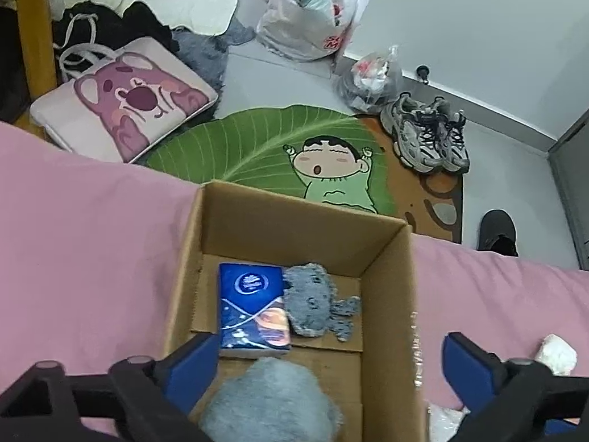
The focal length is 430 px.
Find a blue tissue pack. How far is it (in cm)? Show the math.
Location: (252, 309)
Edge pixels: (219, 310), (284, 310)
Span in the image = 284 - 219 = 65 px
Physical span ≈ 4.9 cm
Depth = focal length · physical span / span in the image = 430 · 4.9 / 65 = 32.4 cm
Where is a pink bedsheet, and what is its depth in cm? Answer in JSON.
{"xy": [21, 252], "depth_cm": 28.6}
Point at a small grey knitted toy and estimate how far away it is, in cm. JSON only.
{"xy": [315, 311], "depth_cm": 32.2}
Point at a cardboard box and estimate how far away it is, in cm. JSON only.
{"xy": [365, 373], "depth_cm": 32.8}
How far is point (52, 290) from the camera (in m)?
0.284
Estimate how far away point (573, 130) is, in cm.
138.4
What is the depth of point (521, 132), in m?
1.444
